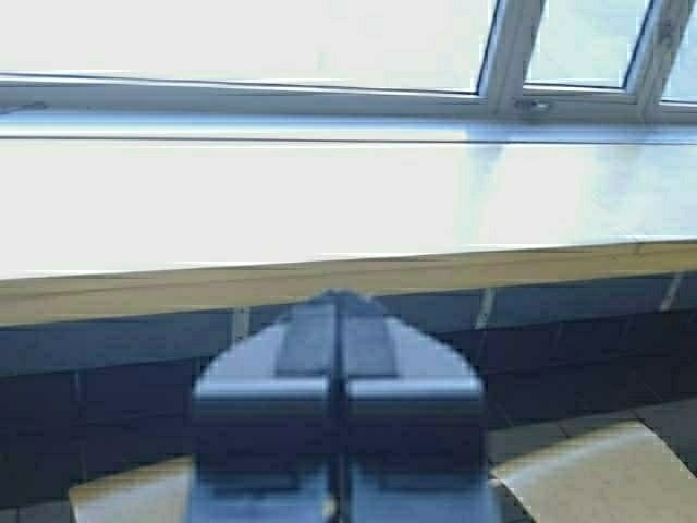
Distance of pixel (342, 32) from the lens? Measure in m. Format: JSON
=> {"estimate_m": 1.7}
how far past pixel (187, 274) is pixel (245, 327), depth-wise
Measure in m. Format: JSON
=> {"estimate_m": 0.6}
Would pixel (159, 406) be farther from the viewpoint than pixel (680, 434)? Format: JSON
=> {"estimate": false}
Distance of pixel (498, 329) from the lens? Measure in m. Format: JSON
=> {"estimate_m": 2.0}
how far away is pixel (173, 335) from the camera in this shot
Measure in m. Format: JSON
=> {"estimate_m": 1.6}
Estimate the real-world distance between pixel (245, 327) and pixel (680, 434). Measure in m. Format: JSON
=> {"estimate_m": 1.2}
